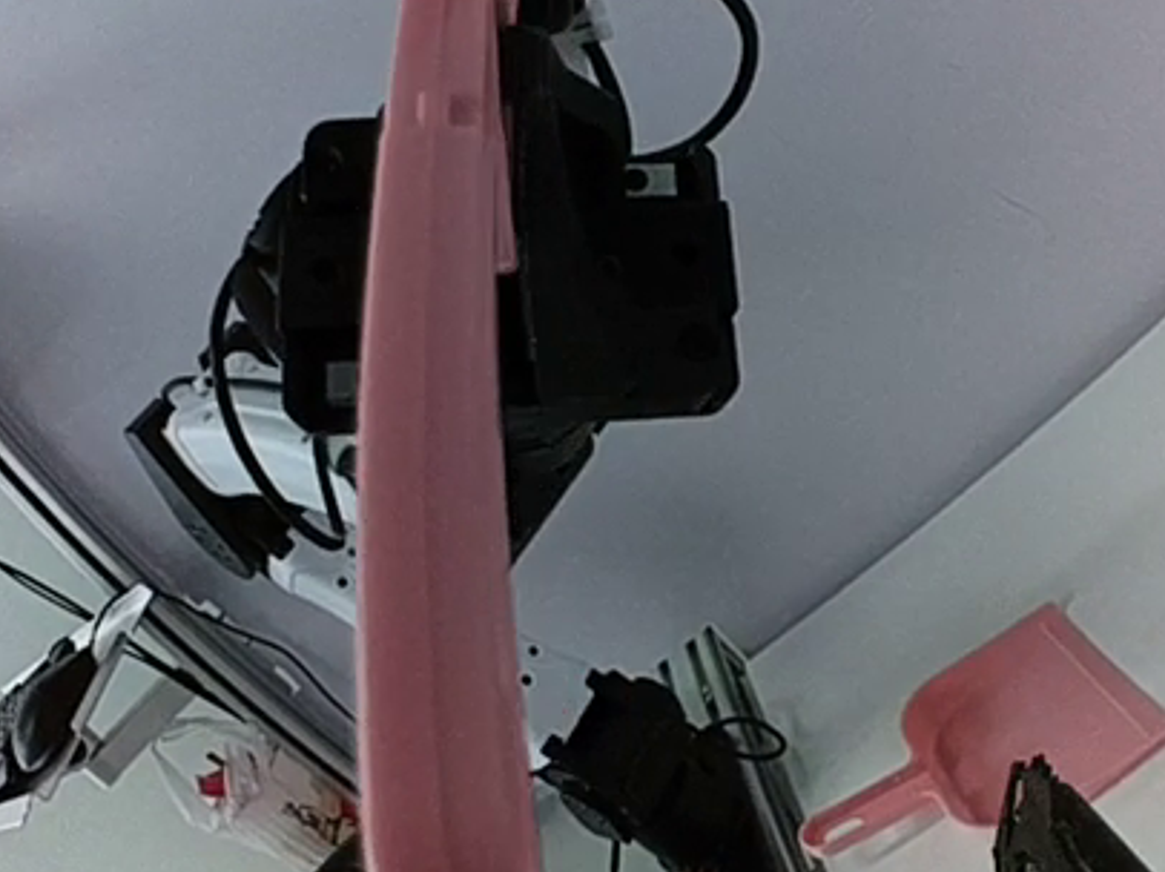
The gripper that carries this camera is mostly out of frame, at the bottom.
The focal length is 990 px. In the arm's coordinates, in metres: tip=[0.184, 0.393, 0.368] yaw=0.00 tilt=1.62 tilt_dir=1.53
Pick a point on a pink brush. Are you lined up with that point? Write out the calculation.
Pink brush: pixel (449, 813)
Spot straight below the gripper: below the image
Gap right in the image ~ 0.007 m
Gap up in the image ~ -0.026 m (measured parallel to the ground, though from here the point appears above the landing spot)
Image right, in the arm's axes = (cos(yaw), sin(yaw)) = (cos(0.00), sin(0.00)) = (1.000, 0.000)
Image up, in the arm's axes = (-sin(yaw), cos(yaw)) = (0.000, 1.000)
Move = gap right * image right + gap up * image up = 0.007 * (1.000, 0.000) + (-0.026) * (0.000, 1.000) = (0.007, -0.026) m
Goal = tip + move = (0.184, 0.393) + (0.007, -0.026) = (0.191, 0.367) m
Length of the move = sqrt(0.007**2 + (-0.026)**2) = 0.027 m
Lined up (within 0.02 m)? 0.027 >= 0.02, so no
